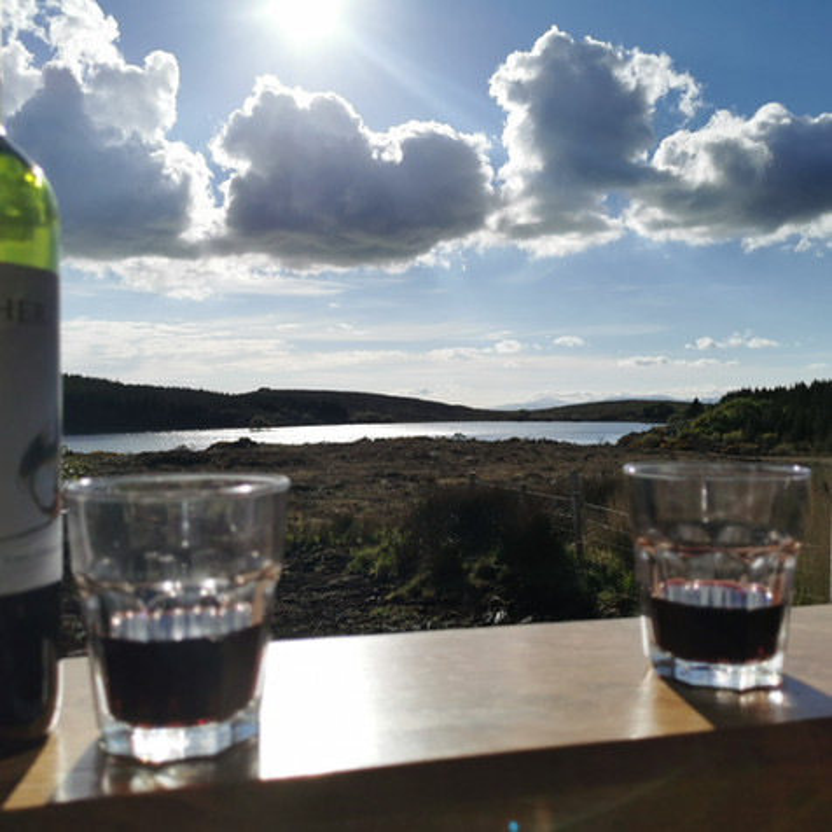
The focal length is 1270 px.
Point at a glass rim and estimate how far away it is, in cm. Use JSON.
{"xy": [175, 486], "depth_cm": 45.4}
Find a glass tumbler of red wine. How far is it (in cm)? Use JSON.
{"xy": [175, 603], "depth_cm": 44.9}
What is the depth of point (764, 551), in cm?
45.9
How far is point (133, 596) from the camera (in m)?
0.45
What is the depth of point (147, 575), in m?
0.45
